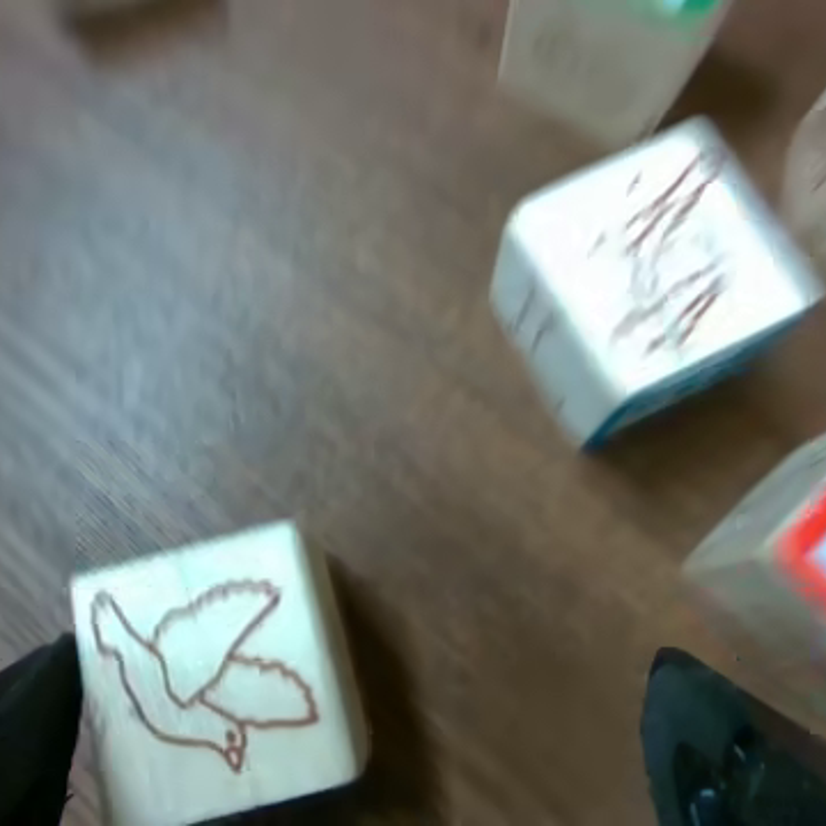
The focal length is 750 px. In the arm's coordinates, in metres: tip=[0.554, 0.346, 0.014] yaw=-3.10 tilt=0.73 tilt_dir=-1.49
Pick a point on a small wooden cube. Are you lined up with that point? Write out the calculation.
Small wooden cube: at (214, 657)
Where the gripper would land, going straight down: (361, 683)
Error right in the image ≈ -0.017 m
Error up in the image ≈ 0.003 m
Image right, in the arm's axes = (cos(yaw), sin(yaw)) = (cos(-3.10), sin(-3.10)) = (-0.999, -0.042)
Image up, in the arm's axes = (-sin(yaw), cos(yaw)) = (0.042, -0.999)
Move = error right × image right + error up × image up = -0.017 × (-0.999, -0.042) + 0.003 × (0.042, -0.999) = (0.017, -0.002) m
New position = tip + move = (0.554, 0.346) + (0.017, -0.002) = (0.571, 0.344) m
Distance to move = √(0.017² + (-0.002)²) = 0.017 m
Lined up (within 0.02 m)? 0.017 < 0.02, so yes
